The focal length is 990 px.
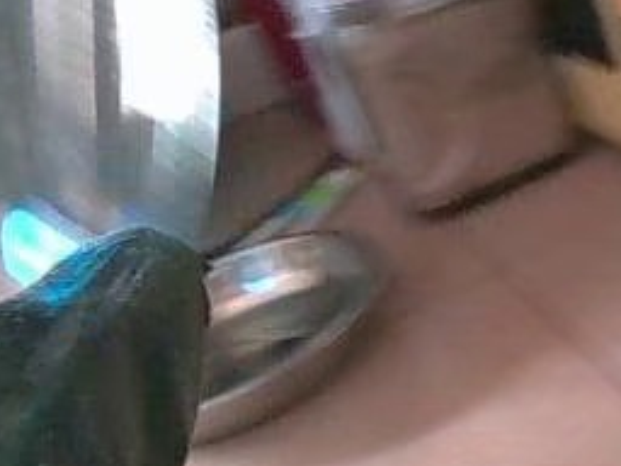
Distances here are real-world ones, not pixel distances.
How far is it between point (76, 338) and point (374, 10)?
46.7 centimetres

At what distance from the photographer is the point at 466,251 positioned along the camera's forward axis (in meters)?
0.51

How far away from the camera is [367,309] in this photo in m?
0.46

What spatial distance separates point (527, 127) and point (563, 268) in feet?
0.38

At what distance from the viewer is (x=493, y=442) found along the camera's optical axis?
36.1cm

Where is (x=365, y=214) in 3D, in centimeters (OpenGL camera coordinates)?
(3.5, 1.2, -62.1)

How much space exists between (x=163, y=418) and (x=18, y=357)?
0.060 feet

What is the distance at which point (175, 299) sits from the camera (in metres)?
0.10

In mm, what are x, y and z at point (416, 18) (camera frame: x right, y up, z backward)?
(56, 116, -511)

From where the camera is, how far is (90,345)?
7.7 centimetres

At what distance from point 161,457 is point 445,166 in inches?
18.19

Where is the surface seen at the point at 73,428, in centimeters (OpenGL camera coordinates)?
(-1.6, -1.4, -7.2)

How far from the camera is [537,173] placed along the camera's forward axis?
1.817 ft

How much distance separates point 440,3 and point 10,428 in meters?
0.47

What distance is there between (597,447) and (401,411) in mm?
97

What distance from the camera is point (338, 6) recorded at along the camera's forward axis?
54.4 cm

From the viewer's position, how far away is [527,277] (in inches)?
17.94

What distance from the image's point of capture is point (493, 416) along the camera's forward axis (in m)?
0.37
